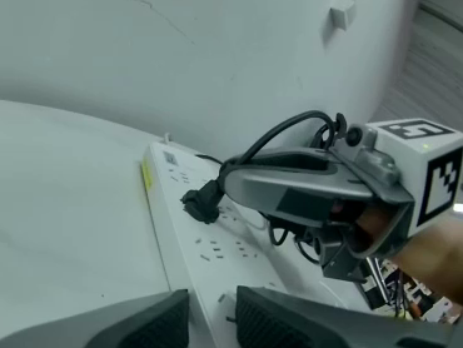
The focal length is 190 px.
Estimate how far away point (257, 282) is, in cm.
14.1
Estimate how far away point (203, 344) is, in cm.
9.5
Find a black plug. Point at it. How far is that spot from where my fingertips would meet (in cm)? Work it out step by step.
Where the fingertips would meet: at (227, 282), depth ≈ 11.0 cm
Black plug: at (203, 202), depth ≈ 14.7 cm
Forward = object depth - fingertip depth = 14.7 - 11.0 = 3.7 cm
Right of the fingertips ≈ -1.7 cm
Down from the fingertips ≈ -4.9 cm
Distance = √(forward² + right² + down²) = √(3.7² + (-1.7)² + (-4.9)²) = 6.4 cm
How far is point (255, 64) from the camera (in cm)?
38.7
